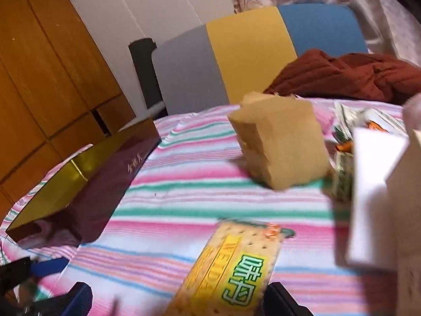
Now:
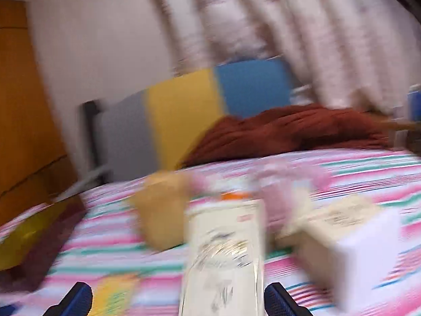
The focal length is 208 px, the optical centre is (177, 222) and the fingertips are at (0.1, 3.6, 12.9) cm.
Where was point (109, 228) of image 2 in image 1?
[195, 158]
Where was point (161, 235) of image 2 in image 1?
[284, 167]
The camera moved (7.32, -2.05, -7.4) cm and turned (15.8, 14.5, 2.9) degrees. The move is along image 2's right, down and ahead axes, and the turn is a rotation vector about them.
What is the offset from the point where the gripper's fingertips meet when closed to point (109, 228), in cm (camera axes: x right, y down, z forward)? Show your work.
In image 1: (195, 158)
Lens distortion: too large to triangulate
Depth ≈ 36.0 cm
Right of the camera ≈ -12.2 cm
Down from the camera ≈ 1.2 cm
Offset = (right, down, depth) - fingertips = (-12.2, 1.2, 36.0) - (0.1, 3.6, 12.9) = (-12.3, -2.4, 23.1) cm
Between the fingers? no
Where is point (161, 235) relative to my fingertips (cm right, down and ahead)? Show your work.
In image 1: (284, 167)
Lens distortion: too large to triangulate
Depth ≈ 26.2 cm
Right of the camera = (x - centre x) · depth / focal length = (161 - 177) · 26.2 / 208 = -2.0 cm
Down from the camera = (y - centre y) · depth / focal length = (235 - 222) · 26.2 / 208 = 1.6 cm
Offset = (right, down, depth) - fingertips = (-2.0, 1.6, 26.2) - (0.1, 3.6, 12.9) = (-2.1, -2.0, 13.3) cm
Between the fingers? no
